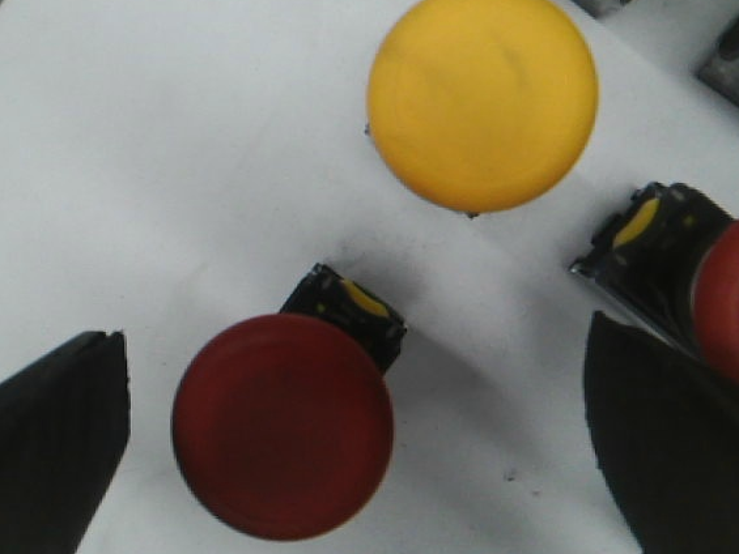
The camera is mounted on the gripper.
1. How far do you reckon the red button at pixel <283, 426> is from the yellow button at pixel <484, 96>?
approx 0.065m
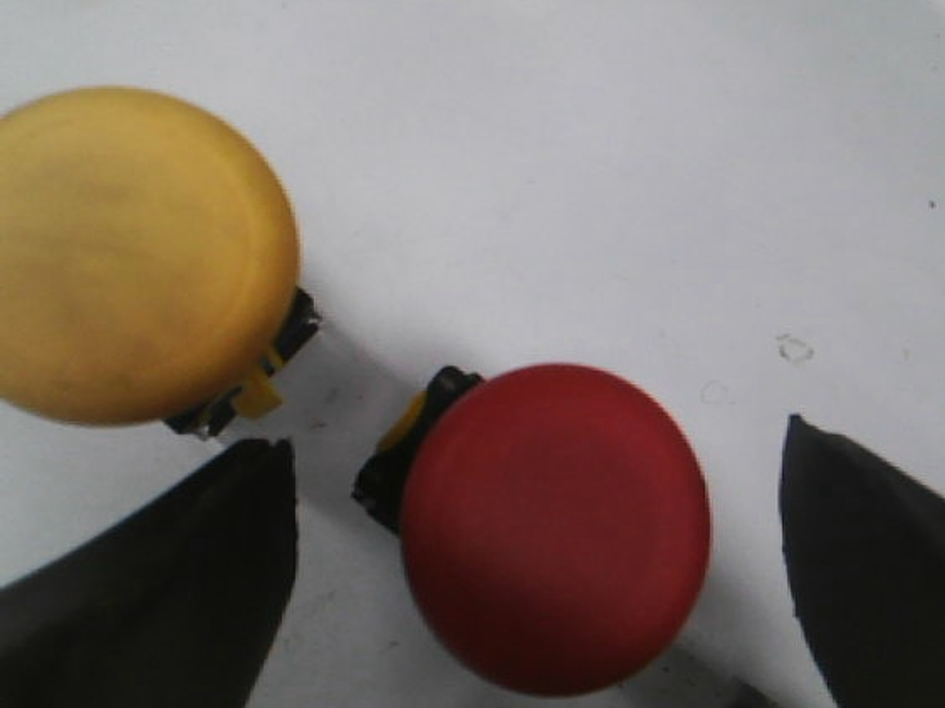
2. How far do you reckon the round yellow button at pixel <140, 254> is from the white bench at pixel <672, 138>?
approx 0.133m
